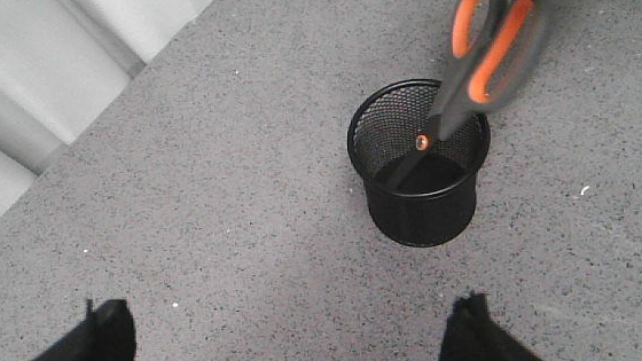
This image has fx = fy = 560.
If the end effector travels 0.3 meters straight along where it's pointed, does it stop short of the scissors? (Y/N)
Answer:
N
Tell me the sideways offset of the scissors relative to the end effector. [meters] Roughly is fine.
Answer:
0.12 meters to the right
camera view, up or down, to get the fingers pointed at the scissors
Answer:
up
